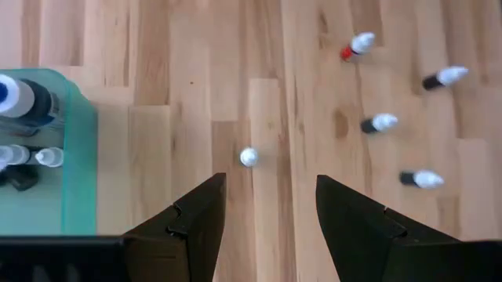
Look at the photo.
Suppose the picture is rotated 270 degrees counterclockwise. Is the white cap near (x=361, y=43) then in the bottom or top half?
Answer:
bottom
Would sliding the small white-capped bottle near (x=248, y=157) leftward in the image start closing the horizontal gap to the white cap near (x=361, y=43)?
Answer:
no
